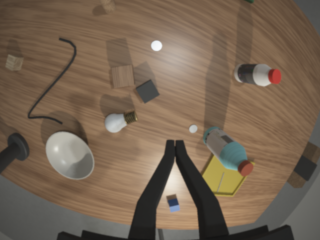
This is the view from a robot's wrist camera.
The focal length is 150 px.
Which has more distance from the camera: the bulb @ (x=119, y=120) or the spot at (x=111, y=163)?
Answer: spot at (x=111, y=163)
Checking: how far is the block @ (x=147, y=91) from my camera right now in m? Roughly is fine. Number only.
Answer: 0.31
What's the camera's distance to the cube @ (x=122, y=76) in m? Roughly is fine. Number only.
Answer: 0.28
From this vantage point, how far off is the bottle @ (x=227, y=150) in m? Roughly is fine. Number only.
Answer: 0.28
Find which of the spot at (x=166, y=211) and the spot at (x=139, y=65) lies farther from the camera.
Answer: spot at (x=166, y=211)
